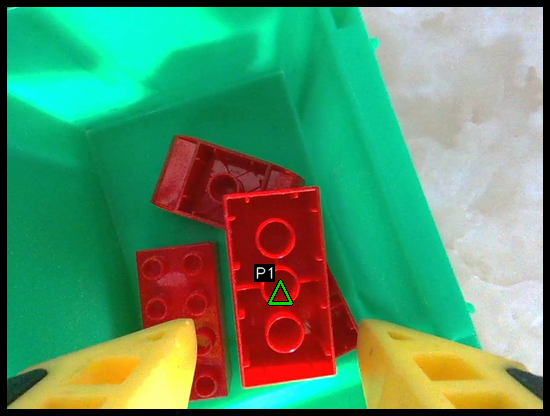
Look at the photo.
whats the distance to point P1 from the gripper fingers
about 19 millimeters
